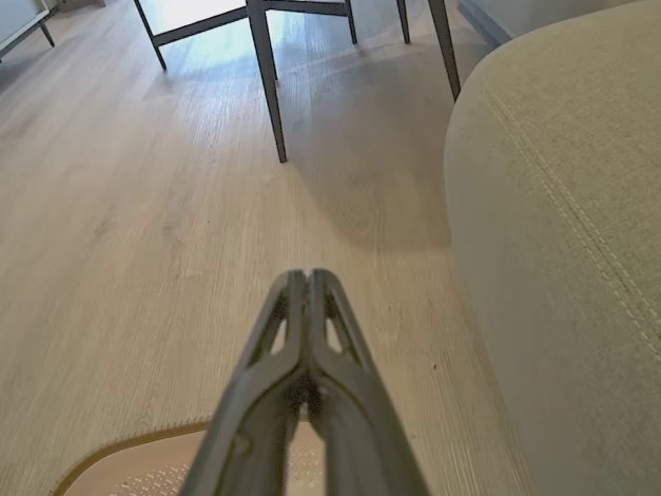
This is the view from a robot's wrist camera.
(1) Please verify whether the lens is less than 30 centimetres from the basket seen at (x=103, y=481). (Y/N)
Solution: N.
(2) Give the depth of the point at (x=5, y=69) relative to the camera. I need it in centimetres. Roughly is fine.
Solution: 242 centimetres.
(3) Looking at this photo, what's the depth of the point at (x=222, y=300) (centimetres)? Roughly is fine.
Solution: 83 centimetres.
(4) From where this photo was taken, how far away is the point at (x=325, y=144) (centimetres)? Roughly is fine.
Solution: 111 centimetres.
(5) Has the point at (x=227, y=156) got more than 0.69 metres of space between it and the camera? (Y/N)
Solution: Y.
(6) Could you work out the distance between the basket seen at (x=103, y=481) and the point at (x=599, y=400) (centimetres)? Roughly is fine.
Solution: 42 centimetres.
